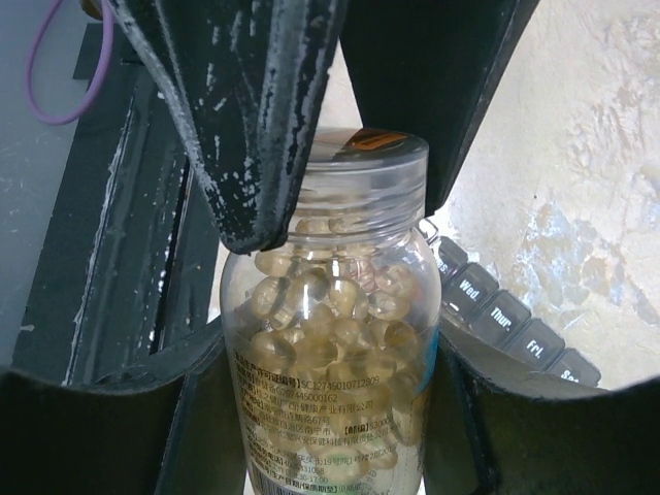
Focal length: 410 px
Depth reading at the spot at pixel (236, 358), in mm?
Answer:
88 millimetres
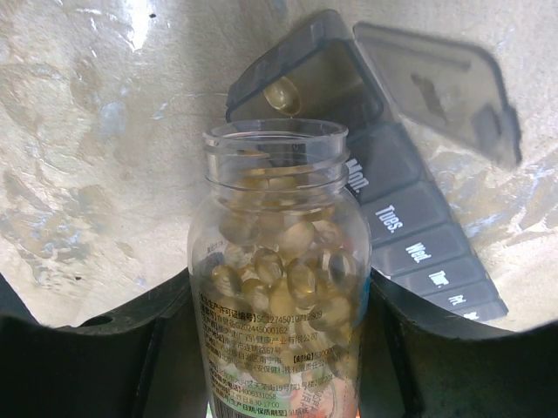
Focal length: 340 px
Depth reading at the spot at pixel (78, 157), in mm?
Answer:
127 millimetres
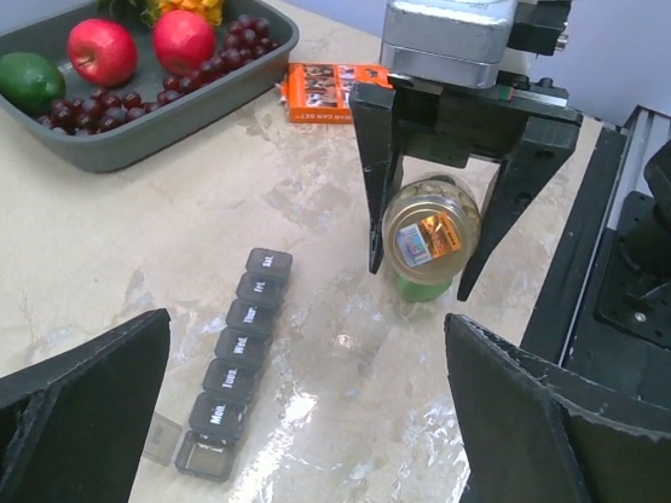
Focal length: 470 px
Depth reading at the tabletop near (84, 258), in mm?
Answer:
443 millimetres
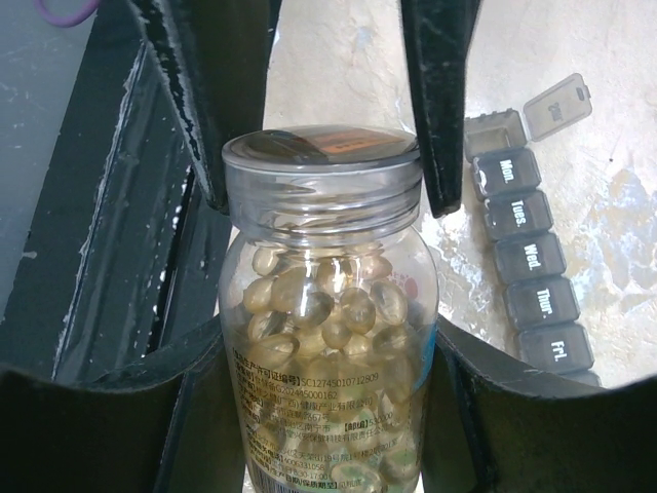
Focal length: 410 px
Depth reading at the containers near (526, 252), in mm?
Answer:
247 millimetres
